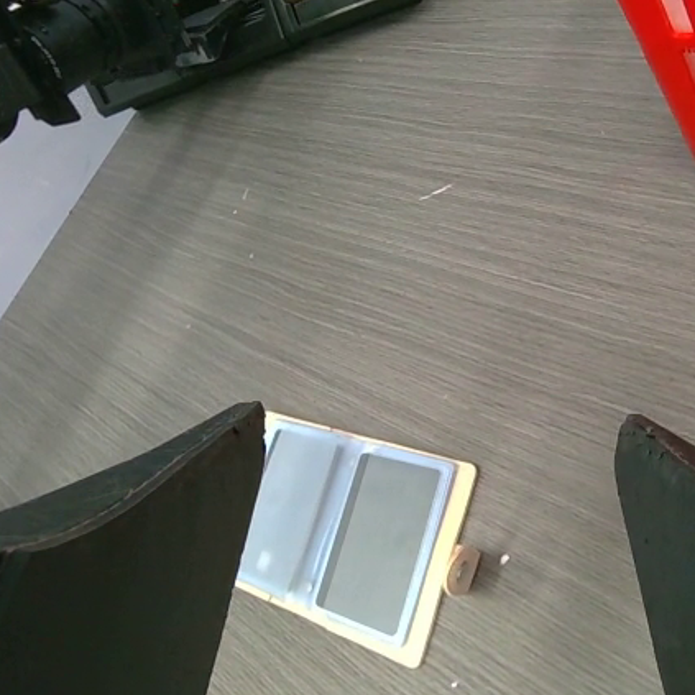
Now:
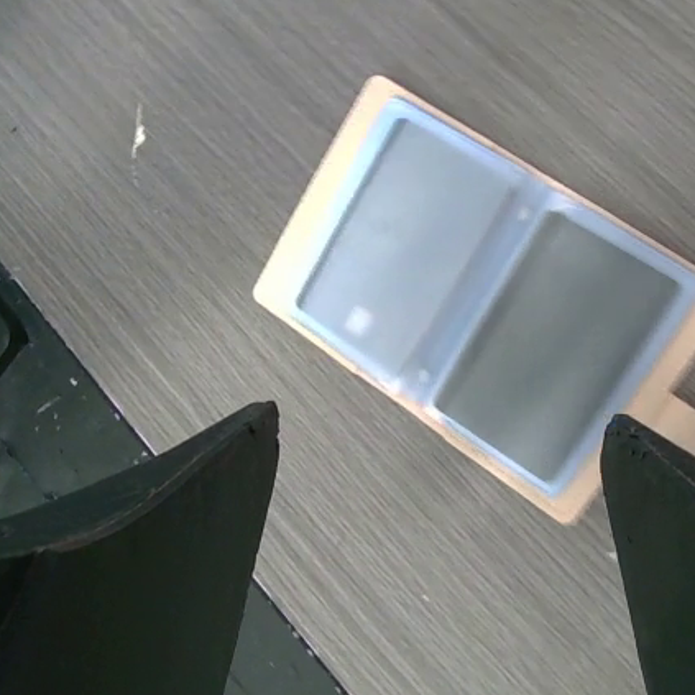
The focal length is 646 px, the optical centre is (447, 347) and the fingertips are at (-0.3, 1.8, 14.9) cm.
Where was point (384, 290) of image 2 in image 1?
[275, 534]
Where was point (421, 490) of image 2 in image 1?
[320, 679]
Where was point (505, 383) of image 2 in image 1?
[355, 571]
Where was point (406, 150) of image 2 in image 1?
[281, 447]
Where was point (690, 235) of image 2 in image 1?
[447, 442]
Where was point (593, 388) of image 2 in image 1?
[408, 556]
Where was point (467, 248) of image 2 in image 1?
[321, 493]
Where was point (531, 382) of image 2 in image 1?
[372, 565]
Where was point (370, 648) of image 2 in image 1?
out of view
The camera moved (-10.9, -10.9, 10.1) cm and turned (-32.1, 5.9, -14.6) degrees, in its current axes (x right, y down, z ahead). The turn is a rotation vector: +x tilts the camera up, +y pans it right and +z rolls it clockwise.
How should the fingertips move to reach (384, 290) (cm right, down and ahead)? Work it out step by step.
In image 1: (275, 534)
Lens distortion: small
Without the rotation = (275, 534) rotated by (32.1, -5.9, 14.6) degrees = (201, 104)
Shift in y = 104 - 290 = -186 px
Pixels from centre = 104 - 347 = -243 px
Depth = (focal length * move down - pixels from centre * move ahead) / shift = (646 * (-10.9) - (-243) * 10.1) / (-186) = (-7041.4 - (-2454.3)) / (-186) = -4587.1 / (-186) = 24.7 cm
Right of the camera = (x - centre x) * depth / focal length = (384 - 447) * 24.7 / 646 = -2.4 cm
Down from the camera = (y - centre y) * depth / focal length = (290 - 347) * 24.7 / 646 = -2.2 cm
From the fingertips = (right, down, depth) - fingertips = (-2.4, -2.2, 24.7) - (-0.3, 1.8, 14.9) = (-2.1, -4.0, 9.8) cm
Between the fingers? no
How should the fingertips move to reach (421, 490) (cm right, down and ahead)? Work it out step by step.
In image 1: (320, 679)
Lens distortion: small
Without the rotation = (320, 679) rotated by (32.1, -5.9, 14.6) degrees = (234, 251)
Shift in y = 251 - 490 = -239 px
Pixels from centre = 251 - 347 = -96 px
Depth = (focal length * move down - pixels from centre * move ahead) / shift = (646 * (-10.9) - (-96) * 10.1) / (-239) = (-7041.4 - (-969.6)) / (-239) = -6071.8 / (-239) = 25.4 cm
Right of the camera = (x - centre x) * depth / focal length = (421 - 447) * 25.4 / 646 = -1.0 cm
Down from the camera = (y - centre y) * depth / focal length = (490 - 347) * 25.4 / 646 = 5.6 cm
From the fingertips = (right, down, depth) - fingertips = (-1.0, 5.6, 25.4) - (-0.3, 1.8, 14.9) = (-0.7, 3.8, 10.5) cm
Between the fingers? no
